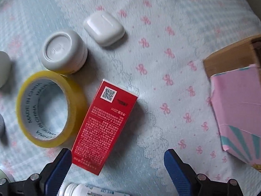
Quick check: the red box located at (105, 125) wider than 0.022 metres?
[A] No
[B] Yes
[B] Yes

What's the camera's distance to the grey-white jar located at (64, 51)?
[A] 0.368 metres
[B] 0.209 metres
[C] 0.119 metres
[C] 0.119 metres

